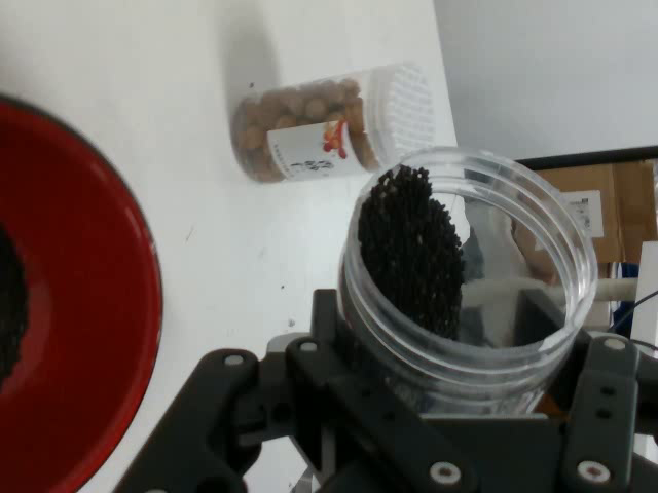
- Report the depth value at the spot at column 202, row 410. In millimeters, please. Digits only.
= 119
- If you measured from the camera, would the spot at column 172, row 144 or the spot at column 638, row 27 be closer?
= spot at column 172, row 144
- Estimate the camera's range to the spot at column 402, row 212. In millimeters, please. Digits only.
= 176
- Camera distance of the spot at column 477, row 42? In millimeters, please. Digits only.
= 1076
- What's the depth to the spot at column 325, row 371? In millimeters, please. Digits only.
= 132
